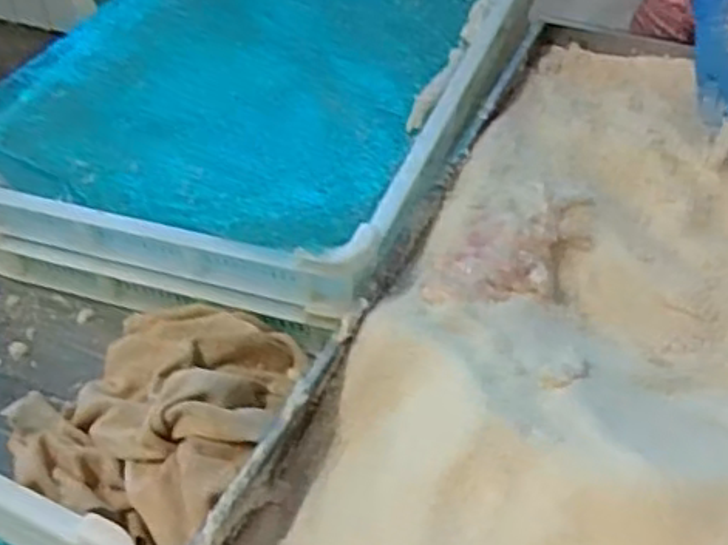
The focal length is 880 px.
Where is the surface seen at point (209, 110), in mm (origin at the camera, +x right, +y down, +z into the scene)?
(-151, -156, 882)

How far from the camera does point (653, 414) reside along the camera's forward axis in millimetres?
582

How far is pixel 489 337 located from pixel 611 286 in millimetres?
143

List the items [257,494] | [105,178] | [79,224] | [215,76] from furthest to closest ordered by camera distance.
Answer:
1. [215,76]
2. [105,178]
3. [79,224]
4. [257,494]

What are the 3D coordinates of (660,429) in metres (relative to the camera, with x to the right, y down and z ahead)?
(0.192, 0.103, 0.559)

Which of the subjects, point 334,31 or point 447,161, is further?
point 334,31

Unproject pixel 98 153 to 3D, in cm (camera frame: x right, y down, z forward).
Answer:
(-24.5, -10.7, 82.6)

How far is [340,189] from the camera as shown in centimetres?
78.4

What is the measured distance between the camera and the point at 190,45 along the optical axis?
0.954 m

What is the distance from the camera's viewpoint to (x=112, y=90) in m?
0.888

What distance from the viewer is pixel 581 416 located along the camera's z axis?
56.8 centimetres

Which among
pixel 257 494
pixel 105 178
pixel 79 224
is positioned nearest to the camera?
pixel 257 494

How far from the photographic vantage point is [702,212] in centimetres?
75.5

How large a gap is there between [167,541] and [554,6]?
1805 millimetres

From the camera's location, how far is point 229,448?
58.5cm

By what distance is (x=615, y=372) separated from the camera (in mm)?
639

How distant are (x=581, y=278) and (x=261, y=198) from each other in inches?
11.22

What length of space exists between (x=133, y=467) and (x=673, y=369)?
0.401 metres

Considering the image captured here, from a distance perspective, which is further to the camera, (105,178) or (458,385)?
(105,178)

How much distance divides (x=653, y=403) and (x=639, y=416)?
0.094ft

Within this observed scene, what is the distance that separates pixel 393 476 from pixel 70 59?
0.569m

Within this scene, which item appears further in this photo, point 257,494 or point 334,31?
point 334,31

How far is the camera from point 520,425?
55.3 cm
